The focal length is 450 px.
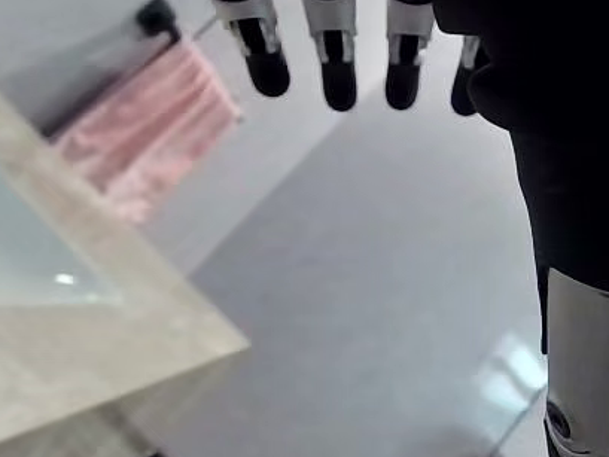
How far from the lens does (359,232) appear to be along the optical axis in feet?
3.97

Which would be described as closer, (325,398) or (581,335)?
(581,335)

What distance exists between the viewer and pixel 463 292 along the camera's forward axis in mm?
1193

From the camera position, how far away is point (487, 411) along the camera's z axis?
3.940 feet

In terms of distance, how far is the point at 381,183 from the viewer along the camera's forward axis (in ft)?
3.93

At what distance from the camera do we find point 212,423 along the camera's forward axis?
125.9 centimetres

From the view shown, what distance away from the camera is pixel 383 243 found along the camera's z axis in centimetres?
120.5

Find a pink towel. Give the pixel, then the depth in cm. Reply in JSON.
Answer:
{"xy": [149, 125], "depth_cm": 76.1}

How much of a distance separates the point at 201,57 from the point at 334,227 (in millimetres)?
593

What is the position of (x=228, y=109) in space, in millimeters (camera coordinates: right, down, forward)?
(-140, -225, 861)

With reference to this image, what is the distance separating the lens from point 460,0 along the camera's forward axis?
6.4 centimetres

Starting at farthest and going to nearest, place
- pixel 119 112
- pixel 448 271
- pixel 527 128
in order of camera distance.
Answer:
1. pixel 448 271
2. pixel 119 112
3. pixel 527 128

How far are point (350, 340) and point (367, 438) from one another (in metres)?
0.26

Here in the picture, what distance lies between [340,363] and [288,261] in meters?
0.31

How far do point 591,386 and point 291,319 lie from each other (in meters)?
1.17

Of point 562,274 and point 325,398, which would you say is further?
point 325,398

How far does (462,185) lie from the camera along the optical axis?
3.880 feet

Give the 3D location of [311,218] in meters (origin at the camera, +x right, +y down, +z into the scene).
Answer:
(0.023, -0.030, 1.219)
